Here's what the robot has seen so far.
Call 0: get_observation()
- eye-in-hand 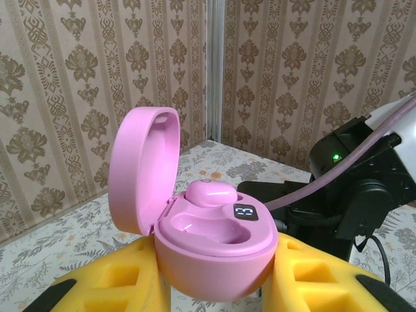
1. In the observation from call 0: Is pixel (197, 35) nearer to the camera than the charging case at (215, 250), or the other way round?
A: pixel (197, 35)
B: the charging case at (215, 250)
B
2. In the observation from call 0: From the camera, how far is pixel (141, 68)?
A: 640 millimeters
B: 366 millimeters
A
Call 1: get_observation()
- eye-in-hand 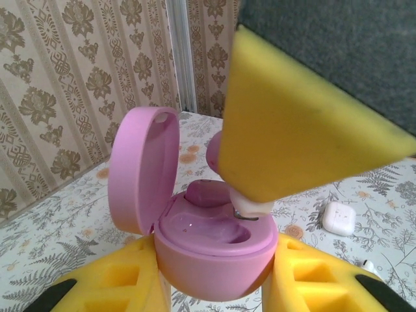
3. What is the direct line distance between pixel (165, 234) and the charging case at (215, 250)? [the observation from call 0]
17 millimeters
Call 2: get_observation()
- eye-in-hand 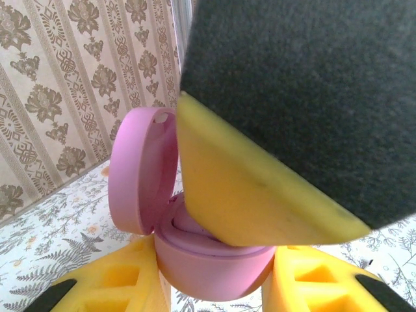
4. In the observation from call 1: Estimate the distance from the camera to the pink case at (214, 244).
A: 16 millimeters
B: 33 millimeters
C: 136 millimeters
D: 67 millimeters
D
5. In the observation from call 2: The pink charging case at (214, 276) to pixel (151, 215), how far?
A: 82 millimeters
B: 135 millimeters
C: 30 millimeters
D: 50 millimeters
C
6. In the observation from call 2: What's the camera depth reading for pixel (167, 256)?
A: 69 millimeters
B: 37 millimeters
A
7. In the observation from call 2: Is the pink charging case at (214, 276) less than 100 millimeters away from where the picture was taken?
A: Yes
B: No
A
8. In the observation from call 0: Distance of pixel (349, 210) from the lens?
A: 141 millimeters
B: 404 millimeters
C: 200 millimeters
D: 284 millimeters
C
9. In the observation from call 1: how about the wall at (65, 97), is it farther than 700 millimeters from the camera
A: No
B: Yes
A
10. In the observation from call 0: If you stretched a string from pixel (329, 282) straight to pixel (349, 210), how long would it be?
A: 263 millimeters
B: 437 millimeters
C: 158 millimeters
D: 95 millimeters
C
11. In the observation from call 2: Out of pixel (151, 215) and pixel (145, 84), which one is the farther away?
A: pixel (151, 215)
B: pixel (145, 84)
B
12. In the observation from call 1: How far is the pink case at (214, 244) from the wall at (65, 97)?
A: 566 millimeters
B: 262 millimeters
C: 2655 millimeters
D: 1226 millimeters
A
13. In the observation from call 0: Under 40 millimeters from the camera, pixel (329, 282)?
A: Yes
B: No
B
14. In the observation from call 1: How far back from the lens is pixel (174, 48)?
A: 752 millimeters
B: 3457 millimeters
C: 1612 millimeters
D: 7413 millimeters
A
